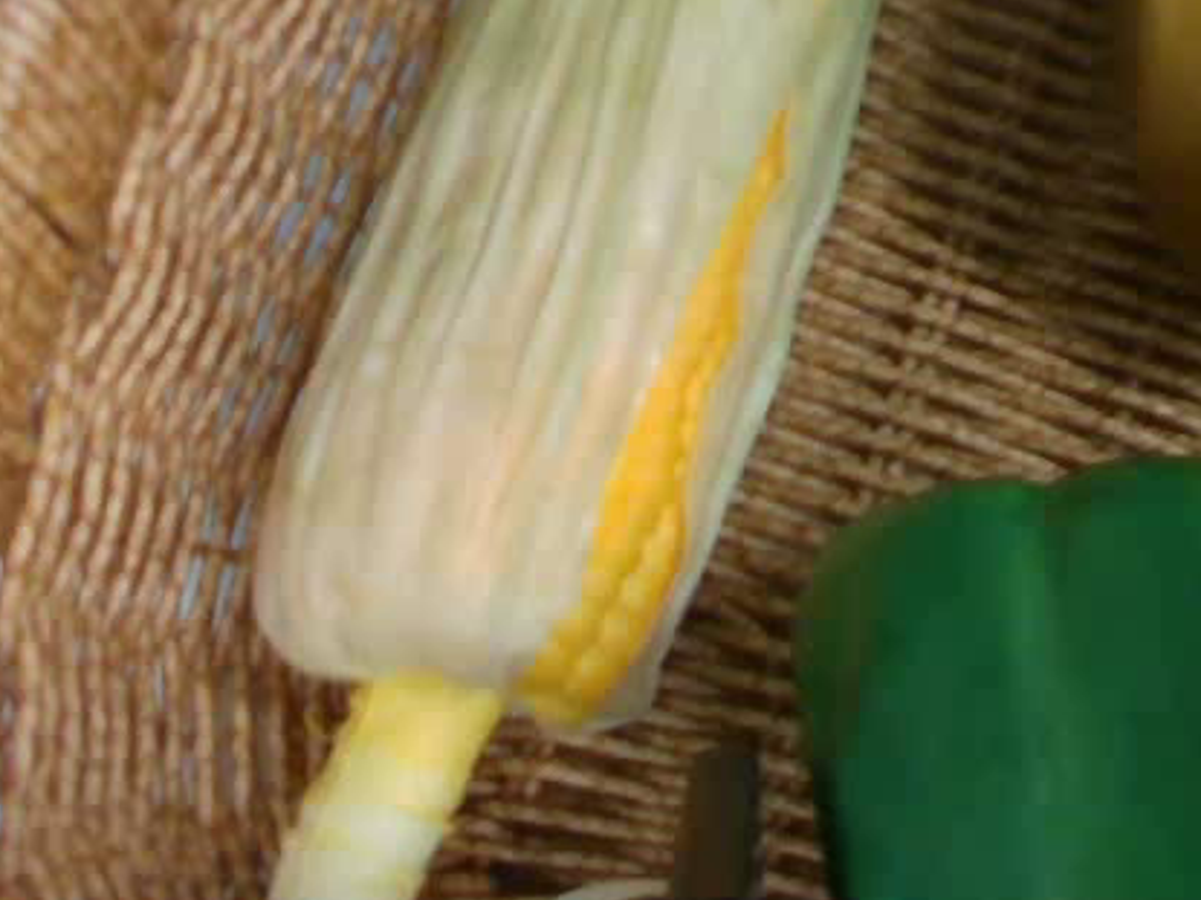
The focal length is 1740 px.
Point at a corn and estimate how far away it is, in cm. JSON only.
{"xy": [528, 415], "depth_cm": 20.8}
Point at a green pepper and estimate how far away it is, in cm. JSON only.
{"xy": [1112, 826], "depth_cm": 18.3}
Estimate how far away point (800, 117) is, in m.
0.227
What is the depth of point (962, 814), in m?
0.185
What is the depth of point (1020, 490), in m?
0.197
